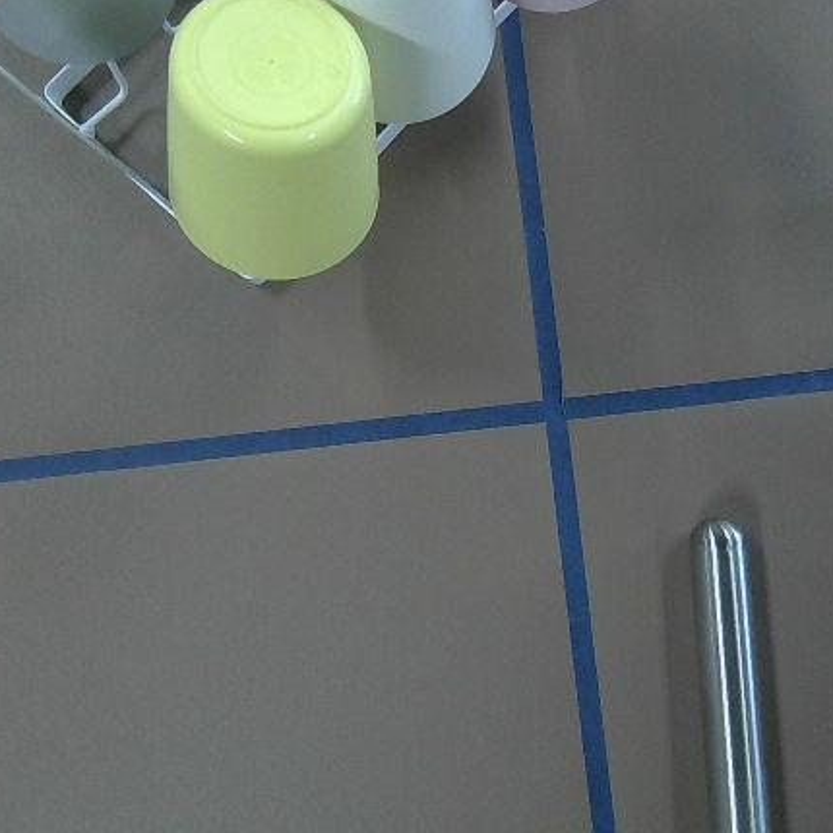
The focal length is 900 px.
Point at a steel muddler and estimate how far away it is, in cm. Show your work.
Position in the image: (729, 680)
Edge pixels: (706, 678), (760, 674)
Span in pixels = √((760 − 706)² + (678 − 674)²) = 54 px
Actual span ≈ 2.3 cm
Distance = focal length × actual span / span in pixels = 900 × 2.3 / 54 = 38.3 cm
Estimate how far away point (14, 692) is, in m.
0.39
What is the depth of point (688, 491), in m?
0.40
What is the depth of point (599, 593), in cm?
40.0
